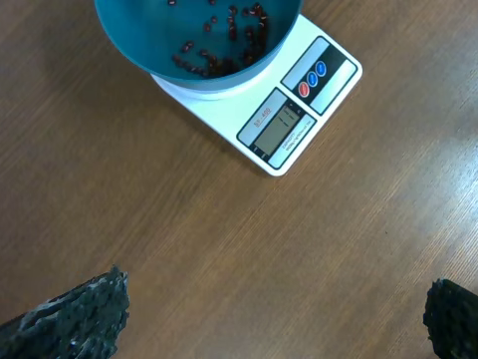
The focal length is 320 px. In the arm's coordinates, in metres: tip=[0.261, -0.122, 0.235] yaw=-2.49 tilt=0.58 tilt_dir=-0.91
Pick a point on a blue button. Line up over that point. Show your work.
Blue button: pixel (320, 68)
Spot straight below the gripper: (282, 240)
Offset right in the image ~ 0.037 m
Offset up in the image ~ 0.179 m
Image right, in the arm's axes = (cos(yaw), sin(yaw)) = (cos(-2.49), sin(-2.49)) = (-0.795, -0.606)
Image up, in the arm's axes = (-sin(yaw), cos(yaw)) = (0.606, -0.795)
Move = offset right * image right + offset up * image up = 0.037 * (-0.795, -0.606) + 0.179 * (0.606, -0.795) = (0.079, -0.165) m
Goal = tip + move = (0.261, -0.122) + (0.079, -0.165) = (0.340, -0.287) m
Distance to move = sqrt(0.079**2 + (-0.165)**2) = 0.183 m
Lined up already (within 0.02 m)? 0.183 >= 0.02, so no
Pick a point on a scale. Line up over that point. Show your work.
Scale: pixel (269, 114)
Spot straight below the gripper: (282, 240)
Offset right in the image ~ -0.014 m
Offset up in the image ~ 0.128 m
Image right, in the arm's axes = (cos(yaw), sin(yaw)) = (cos(-2.49), sin(-2.49)) = (-0.795, -0.606)
Image up, in the arm's axes = (-sin(yaw), cos(yaw)) = (0.606, -0.795)
Move = offset right * image right + offset up * image up = -0.014 * (-0.795, -0.606) + 0.128 * (0.606, -0.795) = (0.089, -0.093) m
Goal = tip + move = (0.261, -0.122) + (0.089, -0.093) = (0.350, -0.215) m
Distance to move = sqrt(0.089**2 + (-0.093)**2) = 0.129 m
Lined up already (within 0.02 m)? 0.129 >= 0.02, so no
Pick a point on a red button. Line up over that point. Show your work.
Red button: pixel (305, 90)
Spot straight below the gripper: (282, 240)
Offset right in the image ~ 0.023 m
Offset up in the image ~ 0.155 m
Image right, in the arm's axes = (cos(yaw), sin(yaw)) = (cos(-2.49), sin(-2.49)) = (-0.795, -0.606)
Image up, in the arm's axes = (-sin(yaw), cos(yaw)) = (0.606, -0.795)
Move = offset right * image right + offset up * image up = 0.023 * (-0.795, -0.606) + 0.155 * (0.606, -0.795) = (0.076, -0.137) m
Goal = tip + move = (0.261, -0.122) + (0.076, -0.137) = (0.337, -0.259) m
Distance to move = sqrt(0.076**2 + (-0.137)**2) = 0.157 m
Lined up already (within 0.02 m)? 0.157 >= 0.02, so no
